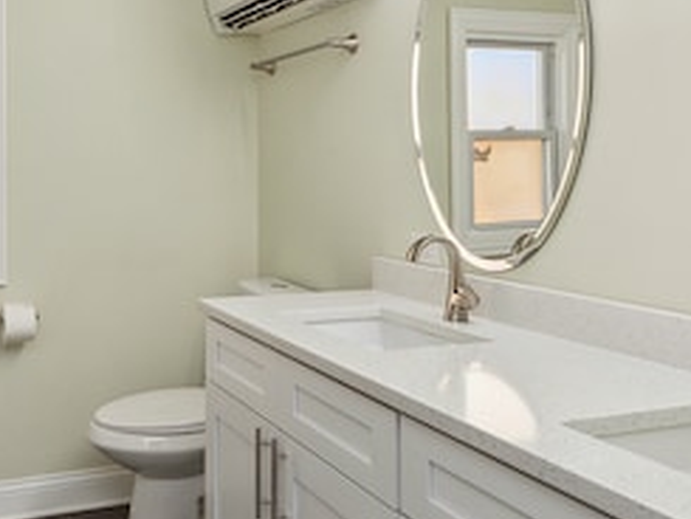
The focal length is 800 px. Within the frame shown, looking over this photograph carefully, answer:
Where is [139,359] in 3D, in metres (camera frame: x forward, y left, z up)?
(3.05, 0.81, -0.38)

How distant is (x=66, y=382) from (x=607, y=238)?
2.01 m

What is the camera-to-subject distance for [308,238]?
2.92 meters

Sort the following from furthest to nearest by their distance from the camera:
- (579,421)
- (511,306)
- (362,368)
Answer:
(511,306) → (362,368) → (579,421)

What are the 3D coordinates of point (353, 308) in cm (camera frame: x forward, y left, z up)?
(218, -1, -12)

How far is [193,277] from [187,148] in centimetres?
52

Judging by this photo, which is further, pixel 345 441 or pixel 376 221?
pixel 376 221

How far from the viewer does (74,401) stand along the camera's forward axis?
2932mm

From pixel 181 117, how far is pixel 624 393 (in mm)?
2117

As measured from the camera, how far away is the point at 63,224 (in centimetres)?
286

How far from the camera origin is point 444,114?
7.15ft

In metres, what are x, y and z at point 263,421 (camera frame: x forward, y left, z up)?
(1.91, 0.20, -0.37)

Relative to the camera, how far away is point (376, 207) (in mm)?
2523

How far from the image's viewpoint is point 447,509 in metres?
1.31

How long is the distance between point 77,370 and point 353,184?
1256 millimetres

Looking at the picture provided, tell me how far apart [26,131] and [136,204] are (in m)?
0.50

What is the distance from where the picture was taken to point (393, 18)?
2.36 meters

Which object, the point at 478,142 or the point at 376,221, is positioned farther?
the point at 376,221

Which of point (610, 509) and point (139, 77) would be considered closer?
point (610, 509)

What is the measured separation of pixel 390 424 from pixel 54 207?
6.14 feet

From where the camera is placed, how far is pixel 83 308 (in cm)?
292

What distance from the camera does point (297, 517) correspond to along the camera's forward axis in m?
1.77

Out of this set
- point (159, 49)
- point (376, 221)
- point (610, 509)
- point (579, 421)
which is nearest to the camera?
point (610, 509)
